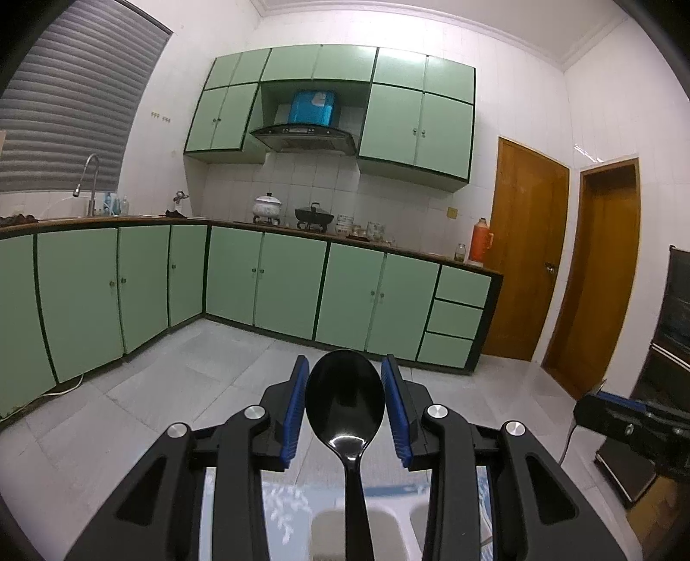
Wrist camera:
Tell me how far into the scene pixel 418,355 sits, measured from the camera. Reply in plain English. I'd say 1.76 meters.
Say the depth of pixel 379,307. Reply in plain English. I'd say 1.72 meters.
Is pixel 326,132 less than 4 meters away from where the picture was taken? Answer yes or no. yes
